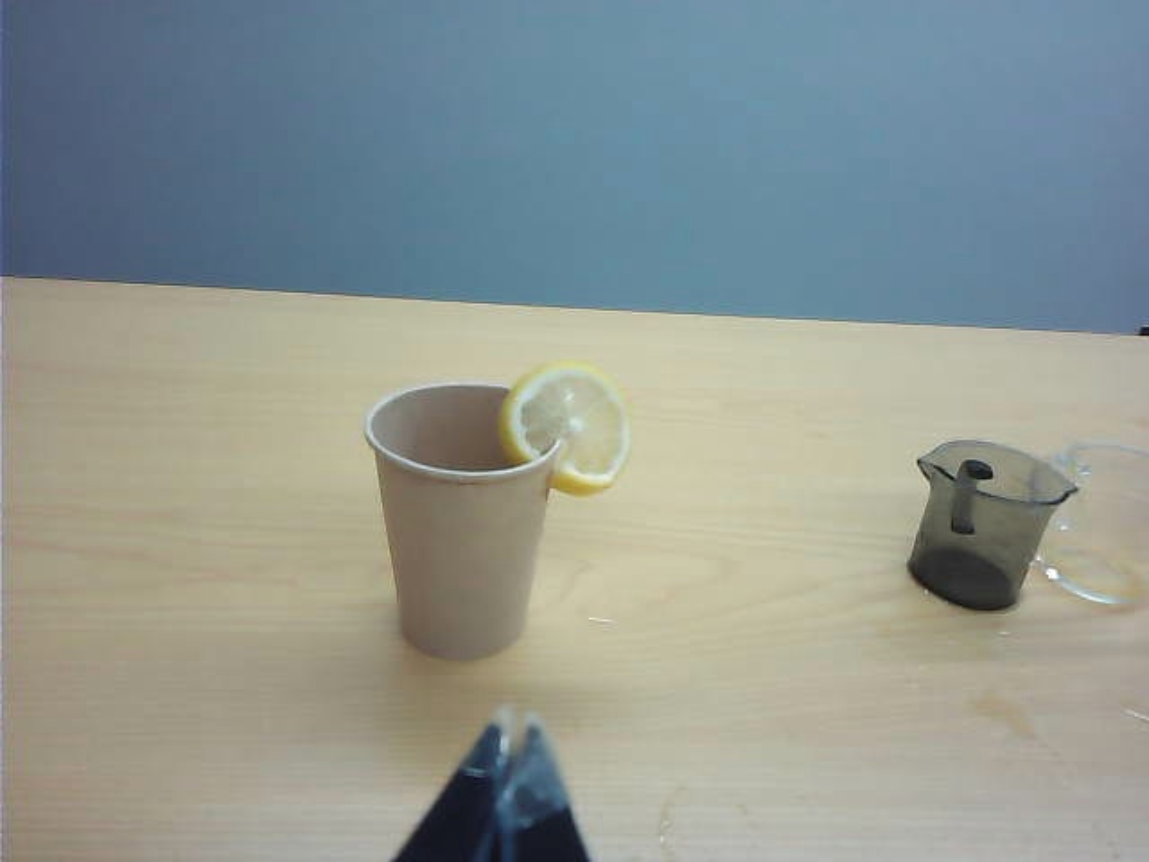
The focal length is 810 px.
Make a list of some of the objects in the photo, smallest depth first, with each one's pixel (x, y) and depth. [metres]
1. beige paper cup: [464, 523]; 0.289 m
2. lemon slice: [573, 404]; 0.308 m
3. black transparent measuring cup: [988, 510]; 0.358 m
4. clear glass cup: [1094, 546]; 0.439 m

